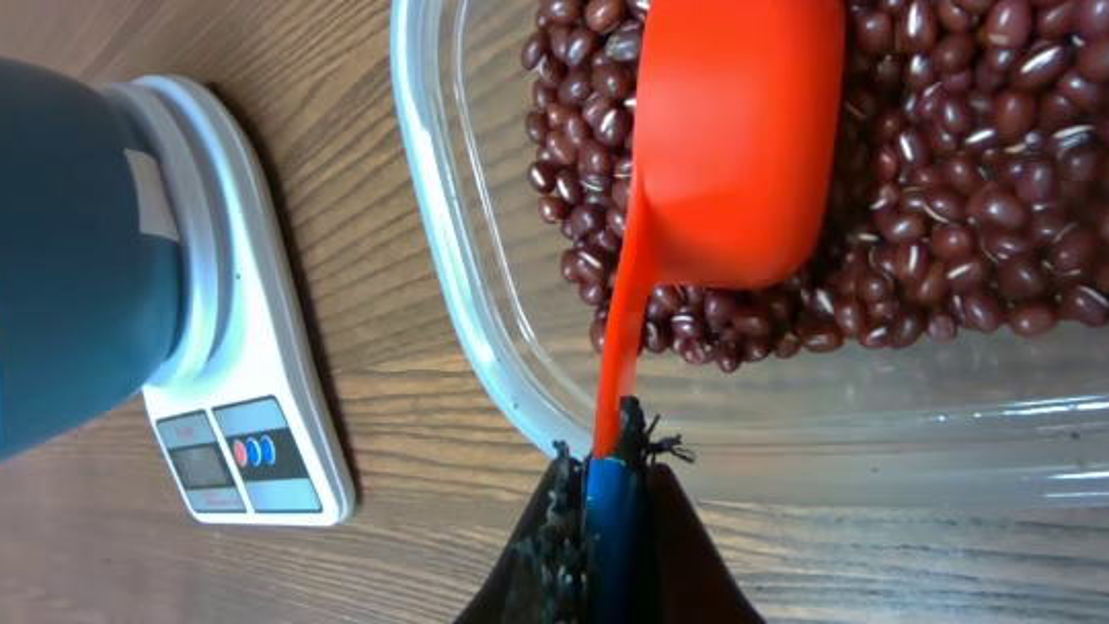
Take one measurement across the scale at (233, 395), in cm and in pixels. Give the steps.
Real span ≈ 21.3 cm
Edge pixels: (144, 78), (272, 524)
Apparent span = √((272 − 144)² + (524 − 78)²) = 464 px
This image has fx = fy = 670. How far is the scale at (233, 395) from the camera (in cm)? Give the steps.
Distance from the camera = focal length × real span / apparent span = 670 × 21.3 / 464 = 30.8 cm
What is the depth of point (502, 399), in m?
0.122
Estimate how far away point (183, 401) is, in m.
0.331
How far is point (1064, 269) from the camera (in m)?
0.098
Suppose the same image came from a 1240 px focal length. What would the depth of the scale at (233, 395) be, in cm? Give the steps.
Distance from the camera = focal length × real span / apparent span = 1240 × 21.3 / 464 = 56.9 cm
